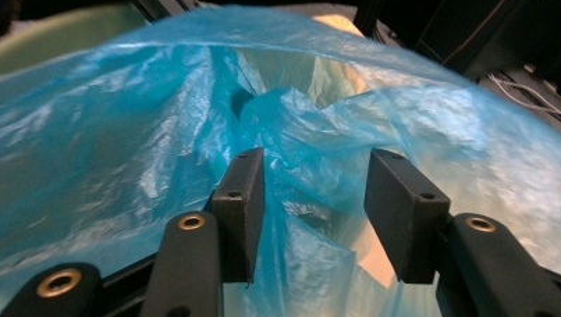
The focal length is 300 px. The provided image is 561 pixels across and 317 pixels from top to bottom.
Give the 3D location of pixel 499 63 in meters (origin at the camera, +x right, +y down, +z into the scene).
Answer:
(1.168, -0.510, 1.584)

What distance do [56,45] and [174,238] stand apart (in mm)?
192

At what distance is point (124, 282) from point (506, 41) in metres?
1.829

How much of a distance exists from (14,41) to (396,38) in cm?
175.4

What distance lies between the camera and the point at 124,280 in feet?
0.209

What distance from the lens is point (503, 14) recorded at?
1.207 meters

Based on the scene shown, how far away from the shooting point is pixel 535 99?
1.661 metres

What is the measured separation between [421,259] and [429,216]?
1.1cm

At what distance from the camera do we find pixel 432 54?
143.3cm

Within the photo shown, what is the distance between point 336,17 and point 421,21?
0.984 metres

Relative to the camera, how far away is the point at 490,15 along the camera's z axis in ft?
3.927

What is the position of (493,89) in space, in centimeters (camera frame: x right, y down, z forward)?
(118.6, -38.4, 165.1)

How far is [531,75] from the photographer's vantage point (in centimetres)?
178.5

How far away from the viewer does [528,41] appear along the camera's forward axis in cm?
153.9

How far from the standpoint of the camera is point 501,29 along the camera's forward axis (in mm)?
1295

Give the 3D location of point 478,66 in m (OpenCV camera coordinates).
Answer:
(0.975, -0.457, 1.465)

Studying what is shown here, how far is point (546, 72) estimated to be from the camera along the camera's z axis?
5.719 ft
